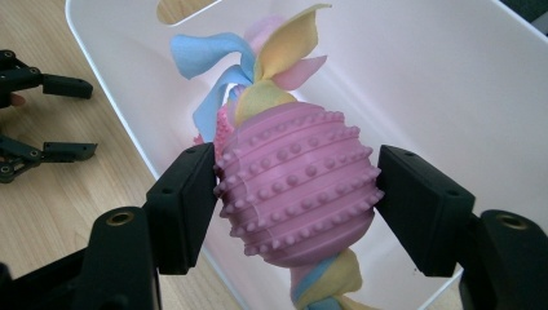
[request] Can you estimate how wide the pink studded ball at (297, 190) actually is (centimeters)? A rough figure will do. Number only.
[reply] 5
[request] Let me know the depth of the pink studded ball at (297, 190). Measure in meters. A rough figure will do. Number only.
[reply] 0.08
